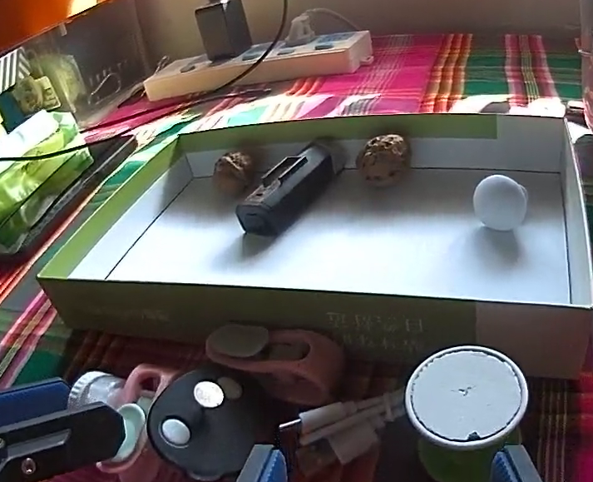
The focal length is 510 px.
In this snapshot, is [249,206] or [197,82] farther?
[197,82]

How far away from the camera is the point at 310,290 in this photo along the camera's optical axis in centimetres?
16.8

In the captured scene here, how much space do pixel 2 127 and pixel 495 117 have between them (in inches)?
21.24

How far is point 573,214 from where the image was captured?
0.200m

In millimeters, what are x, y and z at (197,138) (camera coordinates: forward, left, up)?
(330, 66, 68)

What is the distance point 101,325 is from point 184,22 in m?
0.584

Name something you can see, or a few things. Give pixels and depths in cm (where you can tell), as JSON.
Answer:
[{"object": "USB cable", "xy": [338, 429]}, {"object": "black round fob", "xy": [201, 424], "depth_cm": 15.9}, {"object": "white lid", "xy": [465, 416], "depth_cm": 12.2}, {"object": "open white box", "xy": [322, 312], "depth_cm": 17.2}]

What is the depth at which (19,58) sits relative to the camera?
52.0cm

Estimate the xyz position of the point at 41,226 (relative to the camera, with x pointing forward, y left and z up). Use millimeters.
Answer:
(362, 198, 18)

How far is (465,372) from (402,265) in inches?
3.64

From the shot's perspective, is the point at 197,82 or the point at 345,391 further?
the point at 197,82

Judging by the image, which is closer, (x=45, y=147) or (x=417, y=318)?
(x=417, y=318)

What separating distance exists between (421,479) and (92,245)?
0.208 meters

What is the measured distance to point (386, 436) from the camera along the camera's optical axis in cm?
15.7

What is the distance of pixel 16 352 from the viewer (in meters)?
0.255

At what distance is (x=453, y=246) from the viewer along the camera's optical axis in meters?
0.225

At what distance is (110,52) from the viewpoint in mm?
650

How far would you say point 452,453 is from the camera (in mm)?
130
